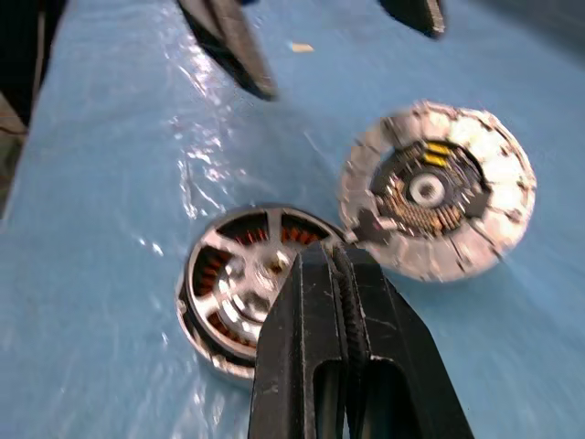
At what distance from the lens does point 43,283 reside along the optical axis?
0.215 m

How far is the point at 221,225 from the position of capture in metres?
0.193

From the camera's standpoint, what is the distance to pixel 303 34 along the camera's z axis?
1.499ft

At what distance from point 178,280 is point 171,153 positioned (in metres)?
0.126

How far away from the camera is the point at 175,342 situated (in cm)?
19.1

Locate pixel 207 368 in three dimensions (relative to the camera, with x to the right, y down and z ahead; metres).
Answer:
(-0.040, 0.074, 0.182)

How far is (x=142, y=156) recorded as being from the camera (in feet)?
0.967

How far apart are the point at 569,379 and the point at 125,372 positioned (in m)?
0.218

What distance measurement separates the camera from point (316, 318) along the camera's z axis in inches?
2.65

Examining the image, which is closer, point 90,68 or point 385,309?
point 385,309

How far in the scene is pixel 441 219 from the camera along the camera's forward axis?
0.181 metres

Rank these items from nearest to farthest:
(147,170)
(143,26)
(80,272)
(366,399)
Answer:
1. (366,399)
2. (80,272)
3. (147,170)
4. (143,26)

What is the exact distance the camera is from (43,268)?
0.223 meters

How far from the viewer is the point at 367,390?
63 mm

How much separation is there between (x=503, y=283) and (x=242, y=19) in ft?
0.650

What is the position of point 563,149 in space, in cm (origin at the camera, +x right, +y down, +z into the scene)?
(22.7, -5.9, 29.3)

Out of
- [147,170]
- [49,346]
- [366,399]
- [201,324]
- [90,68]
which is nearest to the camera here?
[366,399]

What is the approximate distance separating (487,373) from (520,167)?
101mm

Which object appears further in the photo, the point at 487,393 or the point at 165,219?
the point at 165,219

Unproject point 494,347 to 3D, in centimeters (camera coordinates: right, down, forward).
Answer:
(10.7, 6.5, 18.5)

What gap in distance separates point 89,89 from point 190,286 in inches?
12.18

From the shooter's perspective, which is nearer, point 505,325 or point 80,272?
point 505,325

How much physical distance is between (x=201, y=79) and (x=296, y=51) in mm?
121
